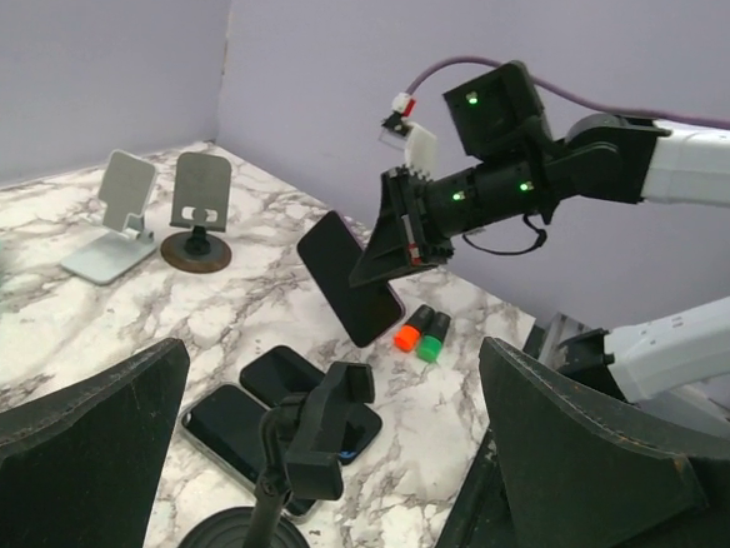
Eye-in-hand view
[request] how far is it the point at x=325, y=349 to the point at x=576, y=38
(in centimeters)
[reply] Somewhere around 52.4cm.
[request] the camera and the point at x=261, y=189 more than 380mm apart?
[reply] Yes.
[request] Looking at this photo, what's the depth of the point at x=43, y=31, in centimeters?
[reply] The depth is 62.7cm.
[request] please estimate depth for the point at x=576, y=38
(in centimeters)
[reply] 65.7cm.
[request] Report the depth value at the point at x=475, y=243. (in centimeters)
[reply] Somewhere near 83.5cm.
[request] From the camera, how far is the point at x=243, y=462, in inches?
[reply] Its depth is about 16.8in.
